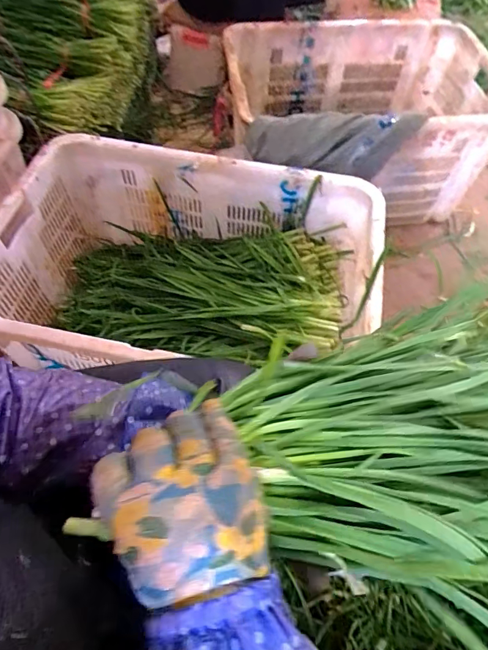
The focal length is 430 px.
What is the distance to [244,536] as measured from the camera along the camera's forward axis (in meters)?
0.241

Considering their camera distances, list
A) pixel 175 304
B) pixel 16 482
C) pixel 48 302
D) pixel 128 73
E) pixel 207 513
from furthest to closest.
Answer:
pixel 128 73, pixel 48 302, pixel 175 304, pixel 16 482, pixel 207 513

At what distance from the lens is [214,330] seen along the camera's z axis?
76.4 centimetres

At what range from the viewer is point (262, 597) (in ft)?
0.780

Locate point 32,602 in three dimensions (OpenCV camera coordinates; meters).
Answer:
(-0.116, 0.152, 0.238)

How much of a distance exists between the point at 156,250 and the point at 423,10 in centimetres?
112.9

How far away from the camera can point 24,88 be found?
861 mm

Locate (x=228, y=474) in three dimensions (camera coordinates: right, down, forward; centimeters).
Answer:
(-0.9, 8.6, 25.0)

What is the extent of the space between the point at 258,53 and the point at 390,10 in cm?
50.9

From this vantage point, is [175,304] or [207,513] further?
[175,304]

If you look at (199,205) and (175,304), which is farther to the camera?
(199,205)

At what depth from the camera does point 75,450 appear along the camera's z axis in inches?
13.24

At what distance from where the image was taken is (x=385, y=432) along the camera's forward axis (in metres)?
0.328

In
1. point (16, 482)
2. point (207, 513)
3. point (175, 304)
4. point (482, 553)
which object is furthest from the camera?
point (175, 304)

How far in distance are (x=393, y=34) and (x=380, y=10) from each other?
0.256 metres

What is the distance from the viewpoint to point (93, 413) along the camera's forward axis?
339mm

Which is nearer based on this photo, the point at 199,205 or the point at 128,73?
the point at 199,205

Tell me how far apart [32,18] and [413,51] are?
3.234 ft

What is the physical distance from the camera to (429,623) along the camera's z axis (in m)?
0.665

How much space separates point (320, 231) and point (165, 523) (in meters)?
0.760

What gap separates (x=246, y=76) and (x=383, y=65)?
1.232ft

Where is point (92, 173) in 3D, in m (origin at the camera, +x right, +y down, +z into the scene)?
(-0.310, -0.310, 0.884)

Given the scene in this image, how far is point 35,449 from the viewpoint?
33.3 cm
